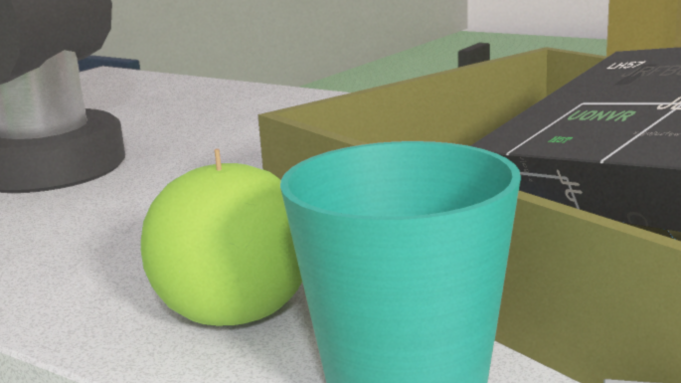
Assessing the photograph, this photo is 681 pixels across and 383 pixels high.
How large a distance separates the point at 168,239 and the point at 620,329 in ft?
0.665

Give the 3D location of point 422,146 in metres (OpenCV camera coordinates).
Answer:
(0.035, -0.019, 0.385)

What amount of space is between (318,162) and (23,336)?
19.0 centimetres

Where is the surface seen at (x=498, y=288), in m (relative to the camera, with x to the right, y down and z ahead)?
(0.060, 0.037, 0.341)

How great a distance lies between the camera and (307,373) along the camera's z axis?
1.329 feet

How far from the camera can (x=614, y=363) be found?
365 millimetres

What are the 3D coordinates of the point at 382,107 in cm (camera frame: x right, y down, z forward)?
(2.7, -5.5, 59.5)

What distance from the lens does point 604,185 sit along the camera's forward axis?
0.429 m

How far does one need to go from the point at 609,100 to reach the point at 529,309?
5.99 inches

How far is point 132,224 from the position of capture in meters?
0.595

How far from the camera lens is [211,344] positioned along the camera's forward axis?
0.436 metres

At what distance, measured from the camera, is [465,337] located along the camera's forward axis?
33.3 centimetres

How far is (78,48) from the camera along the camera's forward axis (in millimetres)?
690

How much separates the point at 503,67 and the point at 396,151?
294 millimetres

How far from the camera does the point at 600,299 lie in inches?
14.29

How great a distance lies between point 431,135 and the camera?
629 mm
